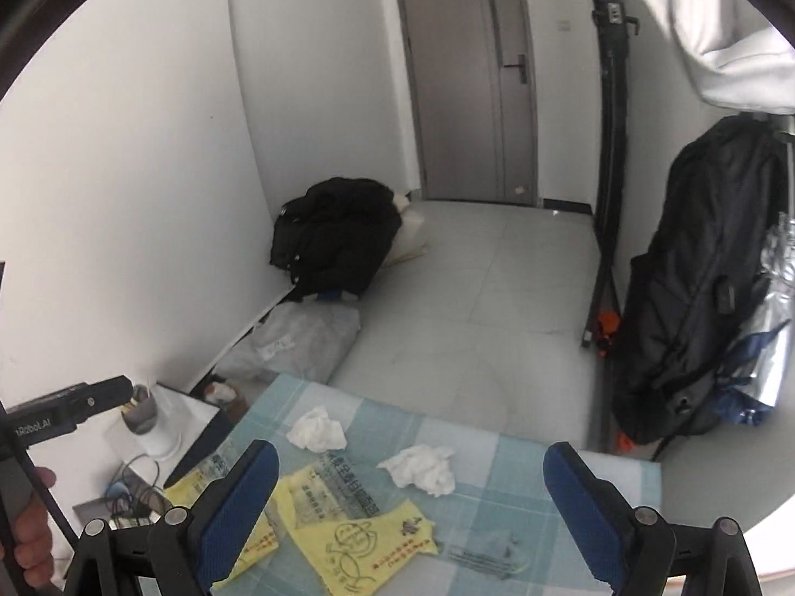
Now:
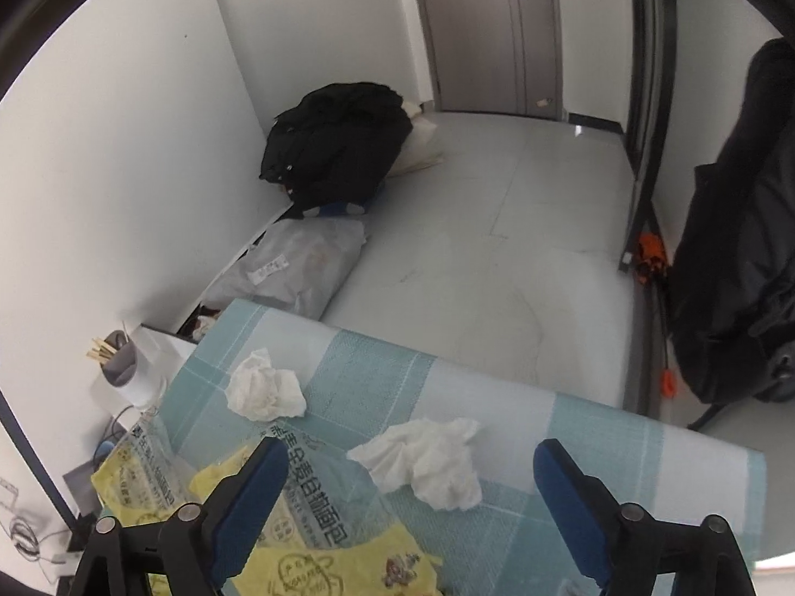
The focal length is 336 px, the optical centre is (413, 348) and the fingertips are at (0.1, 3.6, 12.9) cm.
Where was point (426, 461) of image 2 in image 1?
[423, 467]
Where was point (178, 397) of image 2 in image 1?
[243, 438]
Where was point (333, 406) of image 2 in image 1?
[364, 443]
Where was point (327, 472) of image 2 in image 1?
[364, 477]
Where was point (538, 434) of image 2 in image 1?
[488, 455]
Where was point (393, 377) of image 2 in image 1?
[402, 425]
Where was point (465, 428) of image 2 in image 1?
[445, 451]
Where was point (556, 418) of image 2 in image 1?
[499, 447]
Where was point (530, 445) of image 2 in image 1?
[484, 461]
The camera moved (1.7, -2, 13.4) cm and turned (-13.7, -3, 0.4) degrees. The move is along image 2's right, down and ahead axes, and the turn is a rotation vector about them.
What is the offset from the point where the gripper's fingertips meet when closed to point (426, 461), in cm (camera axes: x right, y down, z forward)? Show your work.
Match in image 1: (423, 467)
Lens distortion: small
Corrected for the turn = (423, 467) rotated by (13.7, 3, -0.4) degrees = (440, 382)
Shift in y = 382 − 461 = -79 px
Pixels from centre = 382 − 348 = 34 px
Depth = (focal length × move down − pixels from centre × move ahead) ÷ shift = (336 × (-2) − 34 × 13.4) ÷ (-79) = (-672 − 455.6) ÷ (-79) = -1127.6 ÷ (-79) = 14.3 cm
Right of the camera ≈ 0.6 cm
Down from the camera ≈ 5.0 cm
From the fingertips = (right, down, depth) − fingertips = (0.6, 5.0, 14.3) − (0.1, 3.6, 12.9) = (0.5, 1.4, 1.4) cm
Between the fingers? maybe
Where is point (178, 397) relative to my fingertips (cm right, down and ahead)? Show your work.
Match in image 1: (243, 438)
Lens distortion: too large to triangulate
Estimated depth ≈ 21.9 cm
Right of the camera ≈ -18.8 cm
Down from the camera ≈ 3.9 cm
From the fingertips = (right, down, depth) − fingertips = (-18.8, 3.9, 21.9) − (0.1, 3.6, 12.9) = (-18.9, 0.3, 9.0) cm
Between the fingers? no
